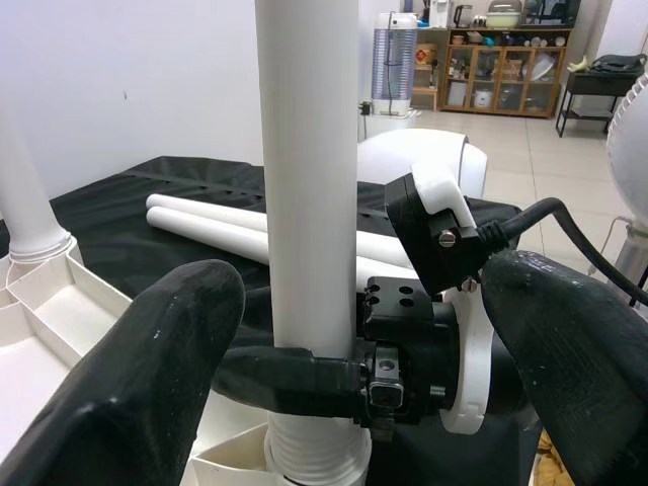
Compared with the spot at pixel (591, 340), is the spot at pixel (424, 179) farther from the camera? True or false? true
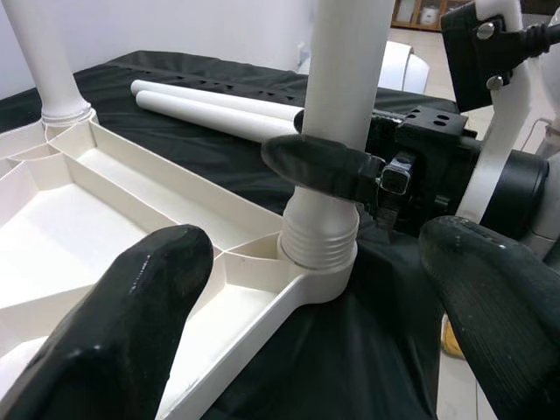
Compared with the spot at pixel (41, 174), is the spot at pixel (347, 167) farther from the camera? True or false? false
